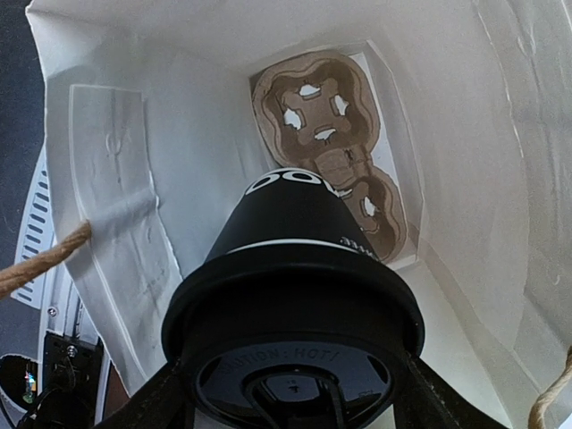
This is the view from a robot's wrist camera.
1. How far into the scene is the takeout coffee at (290,232), counting from the camera? Report lengths in inches.
3.4
2. I need to know which of the spot at (199,278) and the spot at (79,399) is farther from the camera.
spot at (79,399)
3. How far does the camera sit from the spot at (397,331)? Report lengths in inches.
3.0
4. depth of the spot at (189,348)
Report lengths in inches.
2.8
5. In this picture, how far from the camera is the spot at (173,301)? Report lengths in inches.
3.1
6. please estimate depth for the spot at (234,263)
Report lengths in inches.
2.9
7. Where along the depth axis is the spot at (439,381), counting from the camera? Report lengths in inches.
2.7
